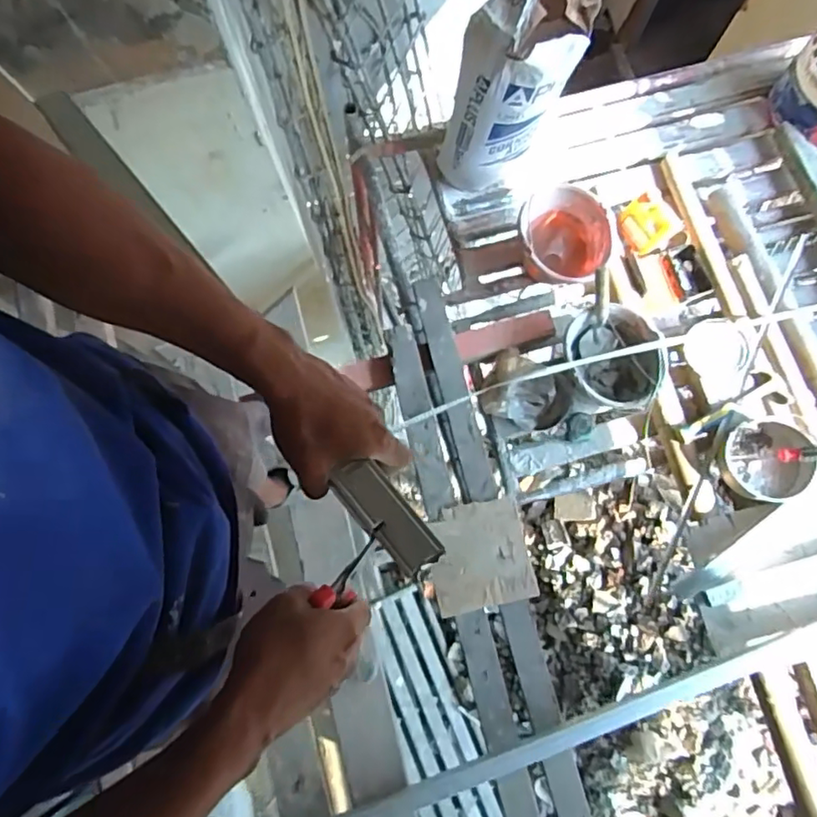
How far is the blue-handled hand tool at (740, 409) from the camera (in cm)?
139.5
